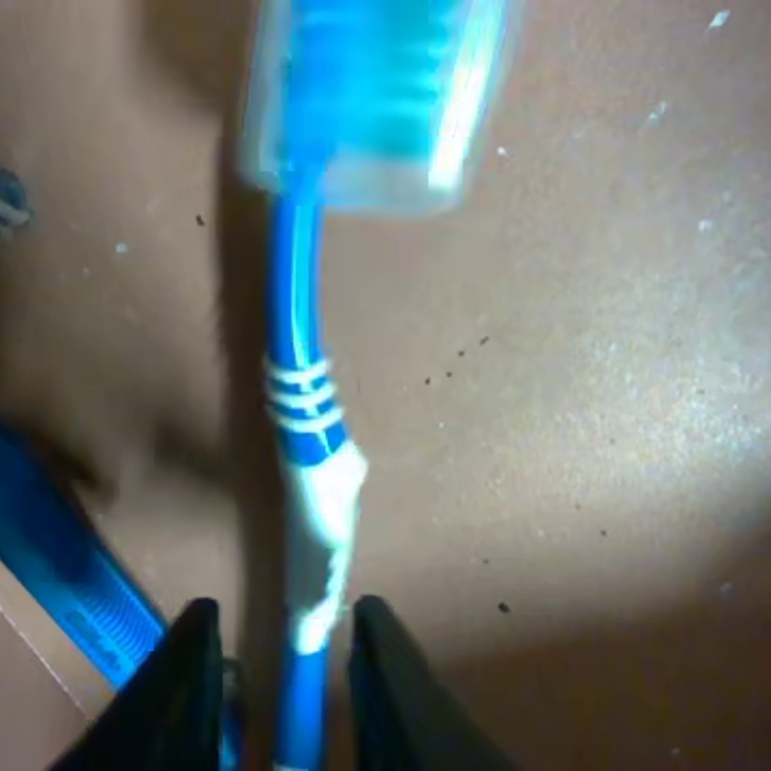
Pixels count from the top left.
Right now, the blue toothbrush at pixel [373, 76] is 7 cm from the gripper tips.
